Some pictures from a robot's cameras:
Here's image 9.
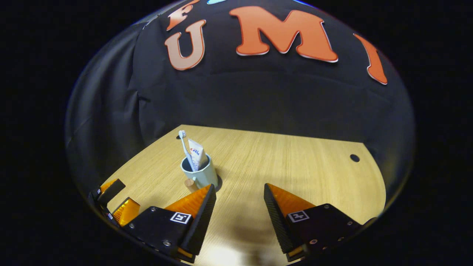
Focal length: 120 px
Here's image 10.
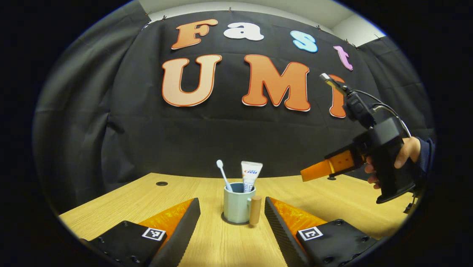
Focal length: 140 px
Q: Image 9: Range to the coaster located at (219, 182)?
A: 358 mm.
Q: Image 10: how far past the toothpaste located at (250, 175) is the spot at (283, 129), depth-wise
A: 394 mm.
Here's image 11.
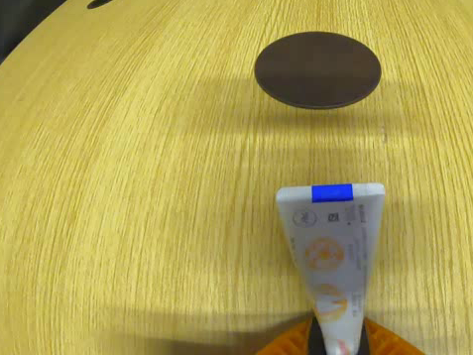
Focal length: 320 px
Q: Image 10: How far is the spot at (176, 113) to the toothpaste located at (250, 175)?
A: 523 mm.
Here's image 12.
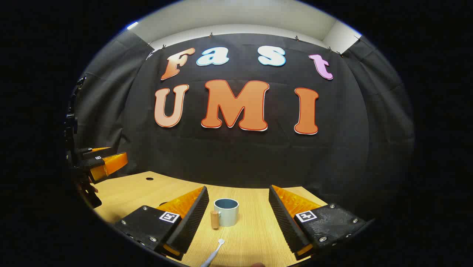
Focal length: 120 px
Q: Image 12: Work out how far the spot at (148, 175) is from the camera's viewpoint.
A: 611 mm.
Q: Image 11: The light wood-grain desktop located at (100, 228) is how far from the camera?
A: 180 mm.
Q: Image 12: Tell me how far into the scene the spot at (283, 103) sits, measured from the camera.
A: 576 mm.
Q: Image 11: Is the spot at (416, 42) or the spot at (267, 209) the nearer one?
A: The spot at (267, 209).
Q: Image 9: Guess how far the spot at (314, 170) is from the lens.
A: 340 mm.
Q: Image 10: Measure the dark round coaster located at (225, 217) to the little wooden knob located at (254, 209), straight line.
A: 111 mm.
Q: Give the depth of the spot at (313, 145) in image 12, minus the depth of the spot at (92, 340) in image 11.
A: 415 mm.
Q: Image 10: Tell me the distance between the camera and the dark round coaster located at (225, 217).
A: 301 mm.
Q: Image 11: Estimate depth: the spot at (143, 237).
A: 170 mm.
